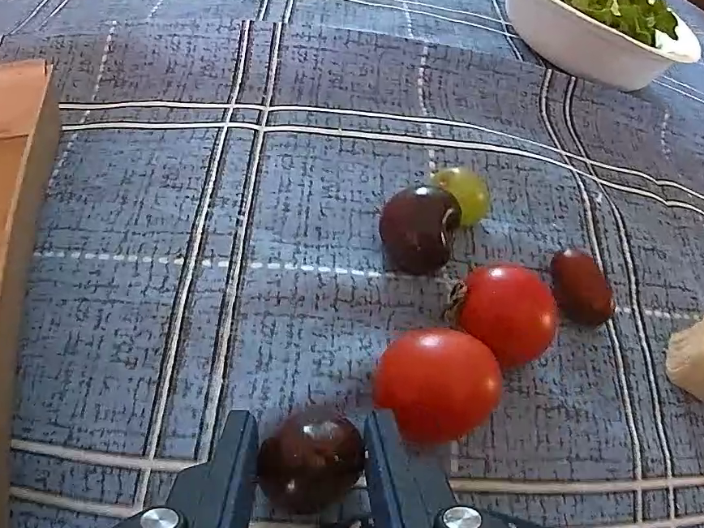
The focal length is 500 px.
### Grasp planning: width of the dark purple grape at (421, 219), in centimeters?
2.5 centimeters

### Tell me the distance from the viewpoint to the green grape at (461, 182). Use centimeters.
17.3 centimeters

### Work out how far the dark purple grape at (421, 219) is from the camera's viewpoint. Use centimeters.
15.9 centimeters

